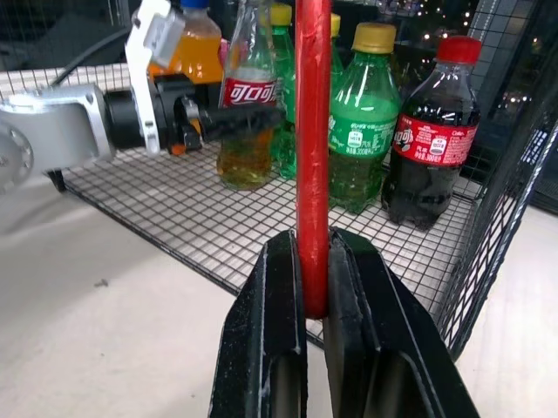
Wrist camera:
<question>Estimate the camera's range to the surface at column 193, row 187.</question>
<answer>34.2 centimeters.</answer>
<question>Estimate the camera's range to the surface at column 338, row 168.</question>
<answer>30.7 centimeters.</answer>
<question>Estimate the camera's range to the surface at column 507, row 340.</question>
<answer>22.1 centimeters.</answer>
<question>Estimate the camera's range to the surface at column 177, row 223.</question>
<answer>29.1 centimeters.</answer>
